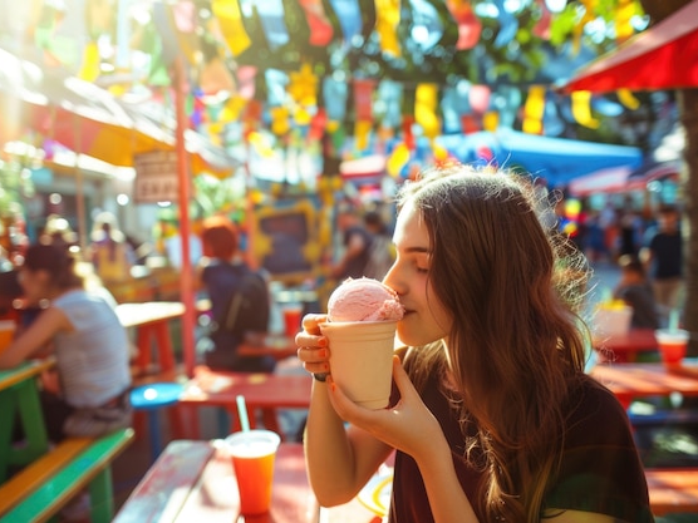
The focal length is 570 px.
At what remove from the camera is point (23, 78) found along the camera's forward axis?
11.0 feet

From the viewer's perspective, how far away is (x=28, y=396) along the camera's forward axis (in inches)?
138

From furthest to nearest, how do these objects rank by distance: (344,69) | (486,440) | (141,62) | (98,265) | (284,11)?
(344,69), (98,265), (284,11), (141,62), (486,440)

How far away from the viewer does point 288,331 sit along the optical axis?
483 centimetres

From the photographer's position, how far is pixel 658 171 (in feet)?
40.6

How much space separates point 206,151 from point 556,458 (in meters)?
5.37

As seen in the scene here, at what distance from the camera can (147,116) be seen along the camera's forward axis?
514 centimetres

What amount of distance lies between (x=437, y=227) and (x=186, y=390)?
7.72 ft

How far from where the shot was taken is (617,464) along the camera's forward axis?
1131 mm

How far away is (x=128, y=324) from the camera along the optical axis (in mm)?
4788

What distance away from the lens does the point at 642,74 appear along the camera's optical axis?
299 centimetres

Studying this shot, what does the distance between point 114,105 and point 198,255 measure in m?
6.41

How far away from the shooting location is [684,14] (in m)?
2.72

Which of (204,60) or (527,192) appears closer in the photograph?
(527,192)

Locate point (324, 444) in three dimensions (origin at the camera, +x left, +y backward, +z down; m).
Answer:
(0.06, -1.45, 0.47)

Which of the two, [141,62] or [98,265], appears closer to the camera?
[141,62]

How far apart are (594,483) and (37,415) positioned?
3.43 metres

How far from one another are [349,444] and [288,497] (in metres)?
0.42

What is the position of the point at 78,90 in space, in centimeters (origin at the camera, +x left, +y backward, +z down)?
(195, -407, -123)

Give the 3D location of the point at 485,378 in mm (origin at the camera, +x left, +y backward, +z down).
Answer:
(-309, -1302, 265)

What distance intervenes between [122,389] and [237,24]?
2.39m

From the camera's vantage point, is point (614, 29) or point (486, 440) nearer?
point (486, 440)

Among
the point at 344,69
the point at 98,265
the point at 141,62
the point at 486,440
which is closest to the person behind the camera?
the point at 486,440
